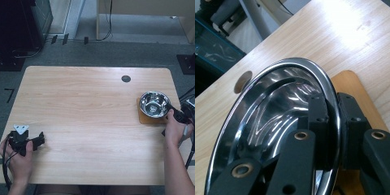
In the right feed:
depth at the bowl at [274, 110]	7.8 inches
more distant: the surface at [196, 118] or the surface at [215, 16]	The surface at [215, 16]
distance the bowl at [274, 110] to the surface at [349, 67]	3.7 inches
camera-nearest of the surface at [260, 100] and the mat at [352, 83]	The mat at [352, 83]
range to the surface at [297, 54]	10.3 inches
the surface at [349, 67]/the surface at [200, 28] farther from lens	The surface at [200, 28]
